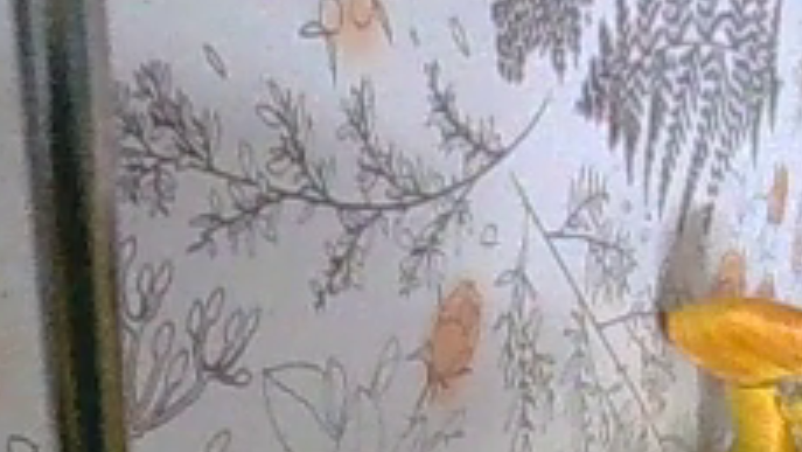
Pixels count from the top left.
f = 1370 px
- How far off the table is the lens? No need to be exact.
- 10 cm
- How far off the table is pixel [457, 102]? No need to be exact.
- 0 cm
